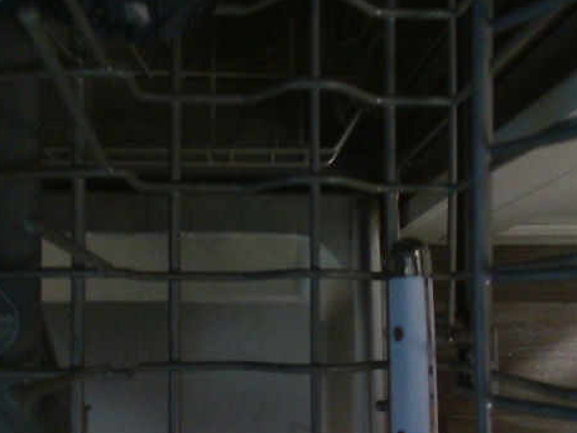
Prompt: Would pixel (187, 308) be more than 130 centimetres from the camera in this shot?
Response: No

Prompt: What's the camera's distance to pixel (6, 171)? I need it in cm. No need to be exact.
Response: I'd estimate 25 centimetres.

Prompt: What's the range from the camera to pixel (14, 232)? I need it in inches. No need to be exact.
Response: Its depth is about 10 inches.

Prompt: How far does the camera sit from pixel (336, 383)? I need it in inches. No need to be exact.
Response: The camera is 23 inches from pixel (336, 383).

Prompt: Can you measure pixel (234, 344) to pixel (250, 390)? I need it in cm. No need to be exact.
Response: 4 centimetres

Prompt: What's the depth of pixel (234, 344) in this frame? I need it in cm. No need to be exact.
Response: 58 centimetres or so.

